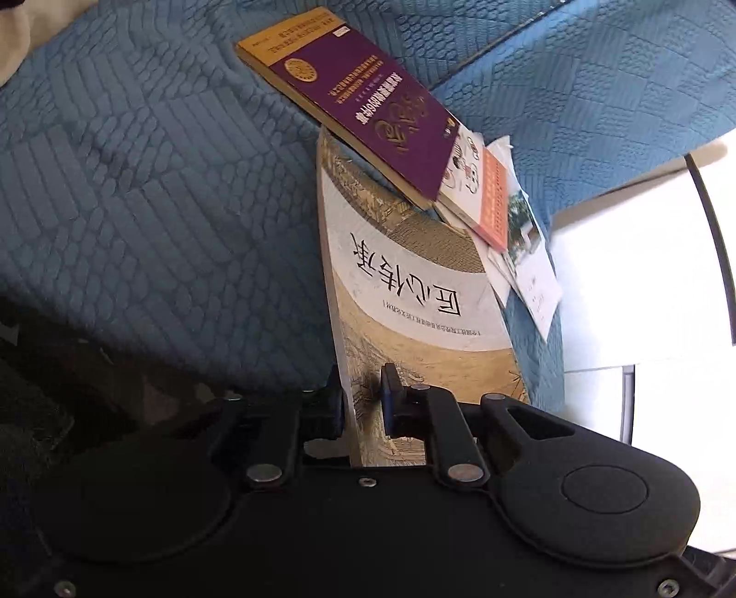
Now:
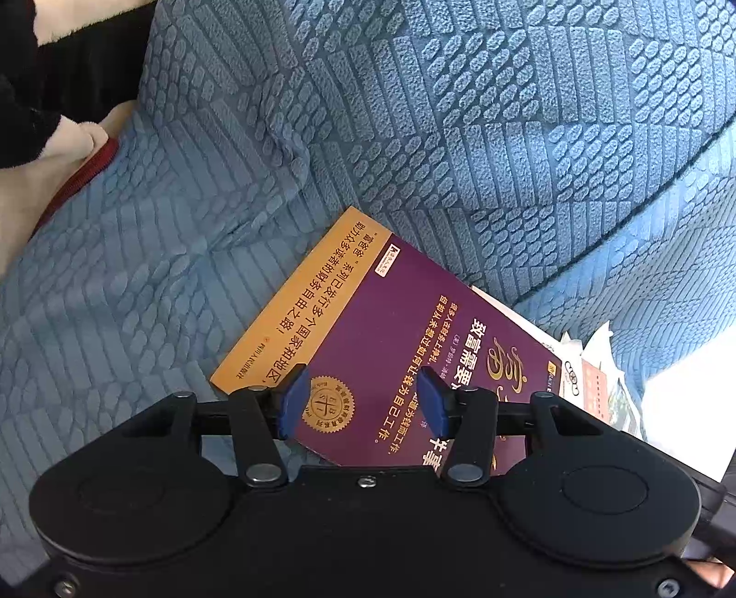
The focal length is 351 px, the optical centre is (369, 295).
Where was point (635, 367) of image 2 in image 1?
[538, 195]
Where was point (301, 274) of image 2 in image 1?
[290, 21]
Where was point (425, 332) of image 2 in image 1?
[360, 65]
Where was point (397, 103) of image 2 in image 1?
out of view
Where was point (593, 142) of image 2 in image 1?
out of view
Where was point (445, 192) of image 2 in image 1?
[382, 1]
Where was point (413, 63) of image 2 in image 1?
out of view
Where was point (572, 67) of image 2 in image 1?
out of view
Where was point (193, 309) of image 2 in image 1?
[225, 23]
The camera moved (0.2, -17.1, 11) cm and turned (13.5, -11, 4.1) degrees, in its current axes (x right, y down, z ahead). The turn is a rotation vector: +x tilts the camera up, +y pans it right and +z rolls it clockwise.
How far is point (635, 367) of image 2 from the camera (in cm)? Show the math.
Same point in image 1: (538, 195)
Lens distortion: too large to triangulate
Depth by eye ≈ 37.3 cm
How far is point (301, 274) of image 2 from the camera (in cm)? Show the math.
Same point in image 1: (290, 21)
Lens distortion: too large to triangulate
Depth by eye ≈ 19.3 cm
